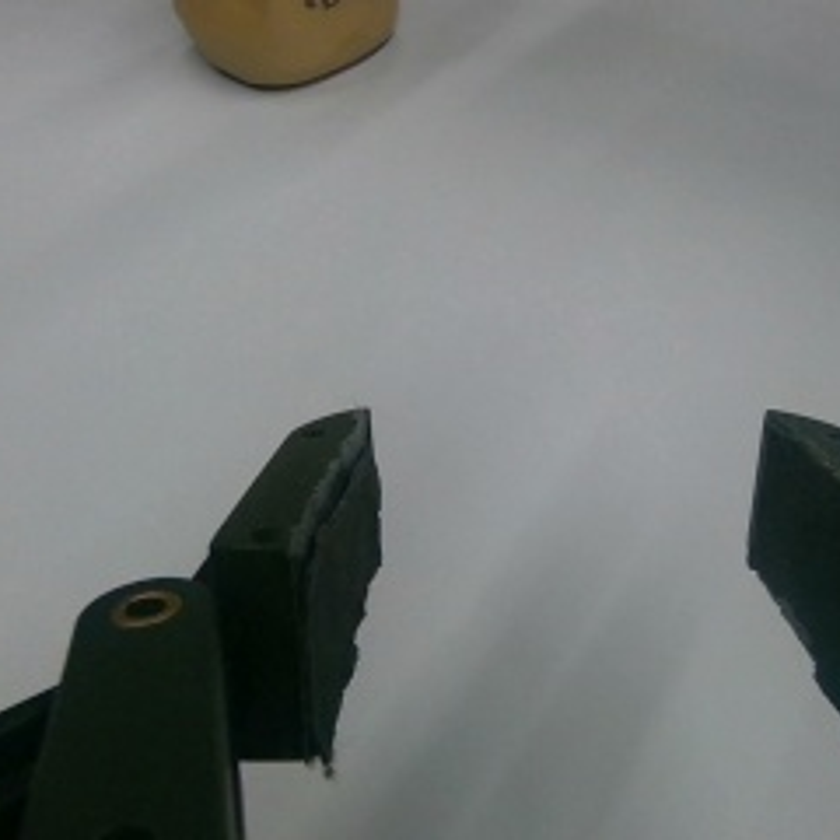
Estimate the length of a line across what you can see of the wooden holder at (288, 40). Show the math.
Actual span ≈ 7.1 cm
Opposite edges: (194, 45), (383, 45)
Span in pixels = 383 - 194 = 189 px
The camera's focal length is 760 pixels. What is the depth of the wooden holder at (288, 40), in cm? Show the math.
Depth = focal length × actual span / span in pixels = 760 × 7.1 / 189 = 28.6 cm
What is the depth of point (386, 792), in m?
0.15
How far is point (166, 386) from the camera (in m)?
0.21
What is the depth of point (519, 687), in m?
0.17
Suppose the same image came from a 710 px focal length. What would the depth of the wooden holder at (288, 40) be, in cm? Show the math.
Depth = focal length × actual span / span in pixels = 710 × 7.1 / 189 = 26.7 cm
